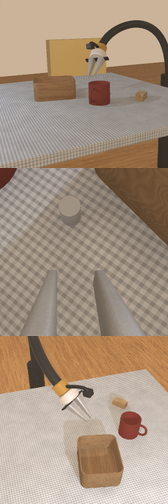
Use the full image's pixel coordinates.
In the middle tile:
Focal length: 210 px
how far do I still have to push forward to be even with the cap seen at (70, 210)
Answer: 7.9 centimeters
